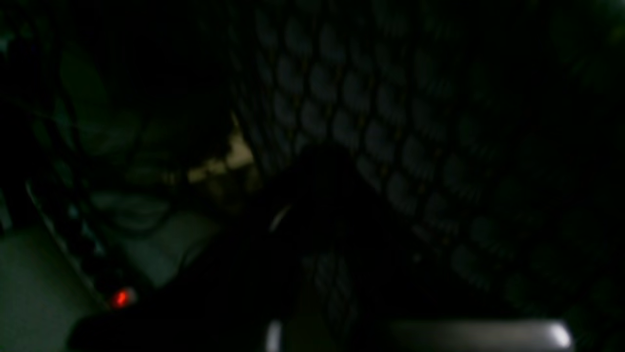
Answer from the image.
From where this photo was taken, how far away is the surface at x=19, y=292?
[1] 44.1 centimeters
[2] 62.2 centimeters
[1] 44.1 centimeters
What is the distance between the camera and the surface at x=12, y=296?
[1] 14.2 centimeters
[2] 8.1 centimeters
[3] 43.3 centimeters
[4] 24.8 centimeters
[3] 43.3 centimeters
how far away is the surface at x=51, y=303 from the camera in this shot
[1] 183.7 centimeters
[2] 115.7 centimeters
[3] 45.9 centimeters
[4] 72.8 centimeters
[3] 45.9 centimeters
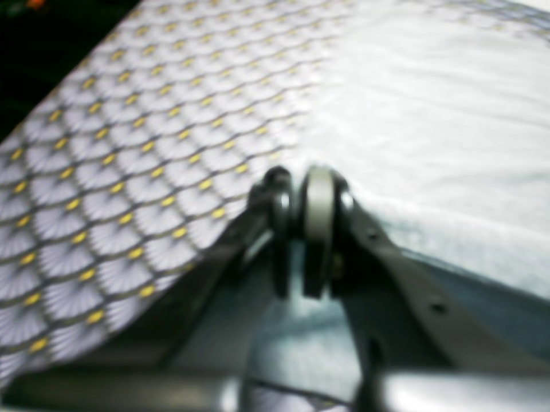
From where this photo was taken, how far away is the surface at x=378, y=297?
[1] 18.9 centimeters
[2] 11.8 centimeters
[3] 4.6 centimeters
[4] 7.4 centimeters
[4] 7.4 centimeters
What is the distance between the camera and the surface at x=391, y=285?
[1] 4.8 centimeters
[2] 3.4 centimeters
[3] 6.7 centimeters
[3] 6.7 centimeters
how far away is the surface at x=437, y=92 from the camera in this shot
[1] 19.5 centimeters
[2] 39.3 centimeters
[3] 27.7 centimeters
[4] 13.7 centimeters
[3] 27.7 centimeters
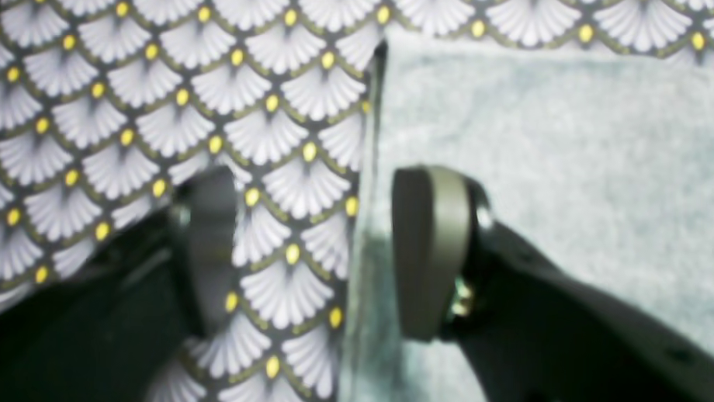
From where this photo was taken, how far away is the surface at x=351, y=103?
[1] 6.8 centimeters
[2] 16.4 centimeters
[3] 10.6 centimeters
[2] 16.4 centimeters
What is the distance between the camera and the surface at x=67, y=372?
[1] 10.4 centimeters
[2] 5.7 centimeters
[2] 5.7 centimeters
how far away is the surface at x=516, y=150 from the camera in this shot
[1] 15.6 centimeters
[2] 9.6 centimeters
[1] 15.6 centimeters
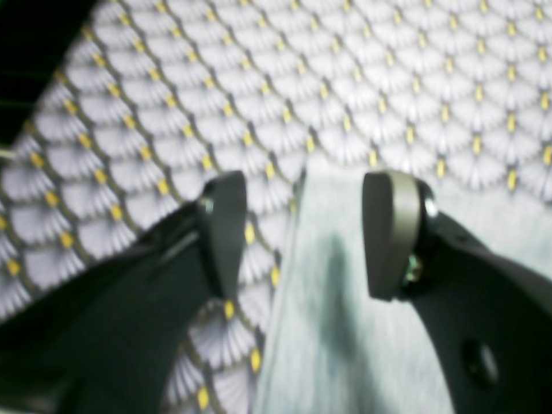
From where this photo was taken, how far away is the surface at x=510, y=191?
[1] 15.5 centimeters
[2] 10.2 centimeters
[1] 15.5 centimeters
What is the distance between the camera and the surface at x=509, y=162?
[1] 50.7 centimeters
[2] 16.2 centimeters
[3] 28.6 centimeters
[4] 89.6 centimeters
[2] 16.2 centimeters
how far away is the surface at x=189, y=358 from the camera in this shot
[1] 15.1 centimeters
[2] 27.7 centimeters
[1] 15.1 centimeters
